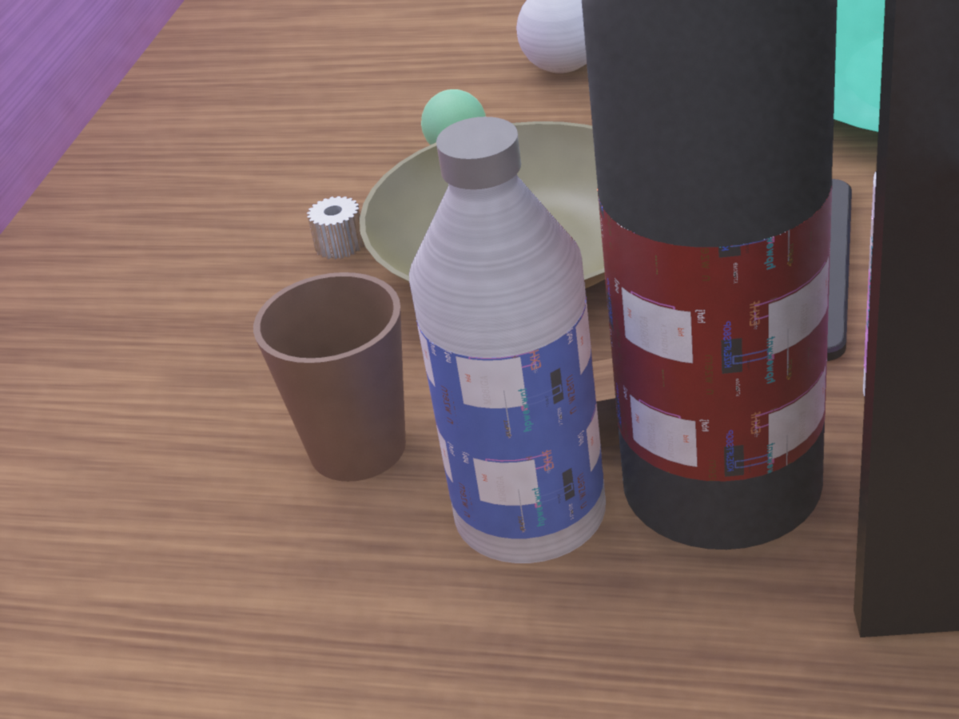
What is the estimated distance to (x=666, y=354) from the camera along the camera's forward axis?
1.841 feet

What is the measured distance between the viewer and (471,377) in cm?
56.5

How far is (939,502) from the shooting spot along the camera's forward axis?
52.3cm

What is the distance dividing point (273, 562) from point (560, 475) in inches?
5.46

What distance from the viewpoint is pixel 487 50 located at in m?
1.007

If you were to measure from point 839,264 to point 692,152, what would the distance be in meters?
0.277

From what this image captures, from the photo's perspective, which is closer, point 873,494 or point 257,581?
point 873,494

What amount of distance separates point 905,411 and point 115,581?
35.1 cm

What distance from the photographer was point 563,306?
0.555 m

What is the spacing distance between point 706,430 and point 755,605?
7.7 cm

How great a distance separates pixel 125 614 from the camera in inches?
24.87

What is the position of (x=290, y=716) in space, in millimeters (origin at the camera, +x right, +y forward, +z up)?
(-75, 577, -141)

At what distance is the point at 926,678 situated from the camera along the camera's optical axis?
1.817 ft

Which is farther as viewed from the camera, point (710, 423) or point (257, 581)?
point (257, 581)

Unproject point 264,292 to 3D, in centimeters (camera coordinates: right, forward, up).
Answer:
(-11.9, 81.0, 3.7)

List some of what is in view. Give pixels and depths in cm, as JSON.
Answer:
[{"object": "cup", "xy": [344, 387], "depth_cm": 63.6}, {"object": "ball", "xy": [552, 34], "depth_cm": 93.0}]

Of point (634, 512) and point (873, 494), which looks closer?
point (873, 494)

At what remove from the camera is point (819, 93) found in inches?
19.78
